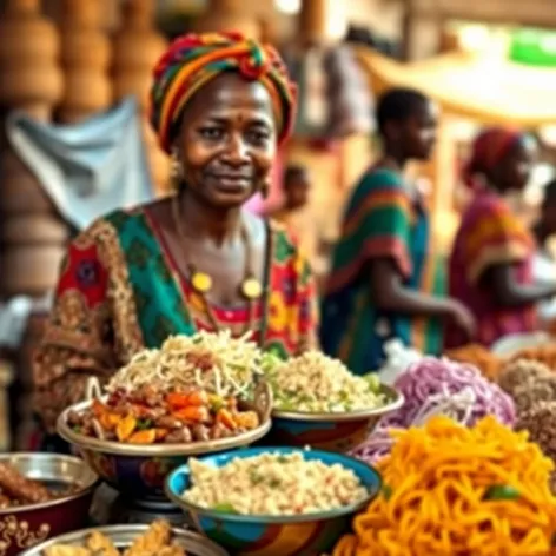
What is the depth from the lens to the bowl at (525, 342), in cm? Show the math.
Edges: (493, 352), (547, 333)
Physical span parallel to the image plane ≈ 10.9 cm
Apparent span = √((547 − 493)² + (352 − 333)²) = 57 px
Focal length ≈ 1510 px
Depth = focal length × physical span ÷ apparent span = 1510 × 10.9 ÷ 57 = 288.8 cm
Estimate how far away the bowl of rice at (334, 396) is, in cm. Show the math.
Edges: (273, 399), (403, 399)
Physical span parallel to the image plane ≈ 14.6 cm
Apparent span = 403 − 273 = 130 px
Depth = focal length × physical span ÷ apparent span = 1510 × 14.6 ÷ 130 = 169.6 cm
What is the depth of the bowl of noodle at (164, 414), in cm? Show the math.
Edges: (84, 459), (262, 352)
Physical span parallel to the image plane ≈ 22.0 cm
Apparent span = √((262 − 84)² + (459 − 352)²) = 208 px
Depth = focal length × physical span ÷ apparent span = 1510 × 22.0 ÷ 208 = 159.7 cm
